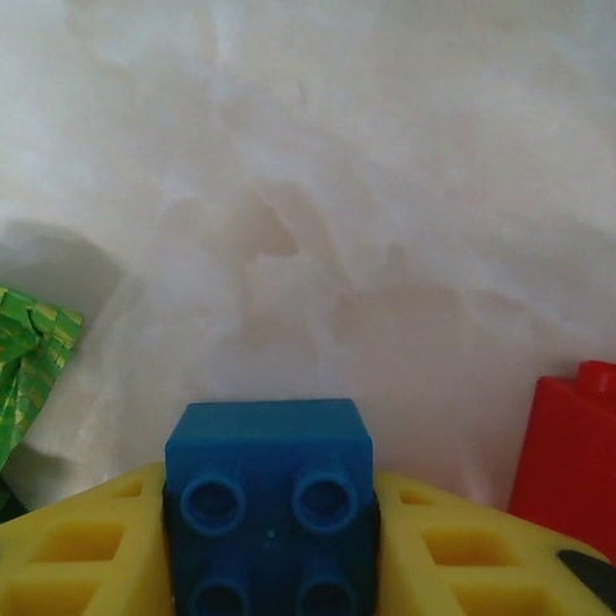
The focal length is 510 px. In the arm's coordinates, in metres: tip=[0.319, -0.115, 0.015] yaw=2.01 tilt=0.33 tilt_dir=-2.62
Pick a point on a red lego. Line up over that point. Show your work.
Red lego: pixel (607, 469)
Spot straight below the gripper: (275, 496)
Offset right in the picture ≈ 0.048 m
Offset up in the picture ≈ 0.015 m
Picture right, in the arm's axes = (cos(yaw), sin(yaw)) = (cos(2.01), sin(2.01)) = (-0.425, 0.905)
Picture up, in the arm's axes = (-sin(yaw), cos(yaw)) = (-0.905, -0.425)
Move = offset right × picture right + offset up × picture up = 0.048 × (-0.425, 0.905) + 0.015 × (-0.905, -0.425) = (-0.034, 0.037) m
Target = tip + move = (0.319, -0.115) + (-0.034, 0.037) = (0.285, -0.078) m
Length of the move = √((-0.034)² + 0.037²) = 0.050 m
Lined up before the move (within 0.02 m)? 0.050 ≥ 0.02, so no
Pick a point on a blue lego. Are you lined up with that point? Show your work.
Blue lego: pixel (270, 493)
Spot straight below the gripper: (275, 496)
Offset right in the picture ≈ -0.001 m
Offset up in the picture ≈ 0.008 m
Picture right, in the arm's axes = (cos(yaw), sin(yaw)) = (cos(2.01), sin(2.01)) = (-0.425, 0.905)
Picture up, in the arm's axes = (-sin(yaw), cos(yaw)) = (-0.905, -0.425)
Move = offset right × picture right + offset up × picture up = -0.001 × (-0.425, 0.905) + 0.008 × (-0.905, -0.425) = (-0.007, -0.004) m
Target = tip + move = (0.319, -0.115) + (-0.007, -0.004) = (0.312, -0.119) m
Length of the move = √((-0.007)² + (-0.004)²) = 0.008 m
Lined up (within 0.02 m)? 0.008 < 0.02, so yes
